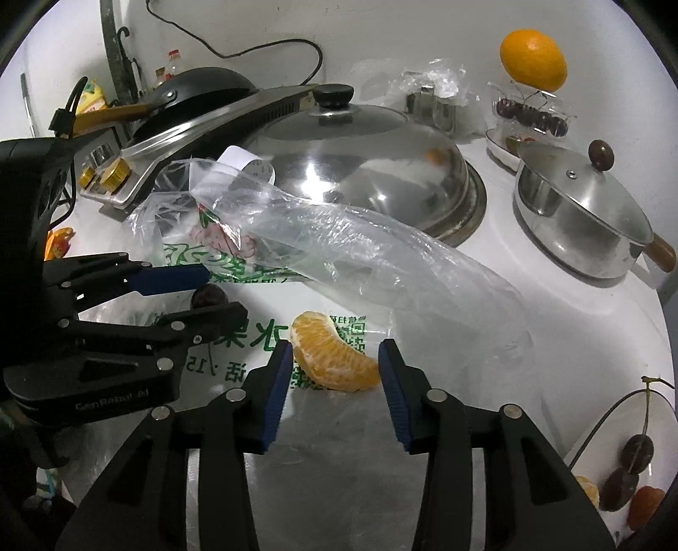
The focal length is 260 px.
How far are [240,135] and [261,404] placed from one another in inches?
13.67

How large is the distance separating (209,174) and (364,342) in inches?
6.07

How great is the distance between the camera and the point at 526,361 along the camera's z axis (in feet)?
0.40

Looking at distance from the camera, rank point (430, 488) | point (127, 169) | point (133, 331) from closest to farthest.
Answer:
point (430, 488)
point (133, 331)
point (127, 169)

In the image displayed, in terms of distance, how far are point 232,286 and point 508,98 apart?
0.39 metres

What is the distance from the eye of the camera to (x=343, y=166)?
19.7 cm

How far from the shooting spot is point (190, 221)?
0.19 m

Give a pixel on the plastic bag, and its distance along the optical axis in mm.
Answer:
(322, 445), 109 mm

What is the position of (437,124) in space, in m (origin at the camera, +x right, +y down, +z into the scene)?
(0.155, -0.234, 0.328)

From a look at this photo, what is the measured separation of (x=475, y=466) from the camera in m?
0.09

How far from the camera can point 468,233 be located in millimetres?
200

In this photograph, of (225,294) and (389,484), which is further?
(225,294)

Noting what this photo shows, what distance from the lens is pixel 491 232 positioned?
0.20 m

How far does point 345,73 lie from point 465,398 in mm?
565

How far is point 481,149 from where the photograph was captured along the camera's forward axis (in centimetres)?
33.2

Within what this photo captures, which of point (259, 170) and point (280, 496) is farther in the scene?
point (259, 170)

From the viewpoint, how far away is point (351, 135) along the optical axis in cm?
20.6

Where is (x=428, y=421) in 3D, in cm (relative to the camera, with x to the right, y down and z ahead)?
(2.8, 4.4, 6.7)
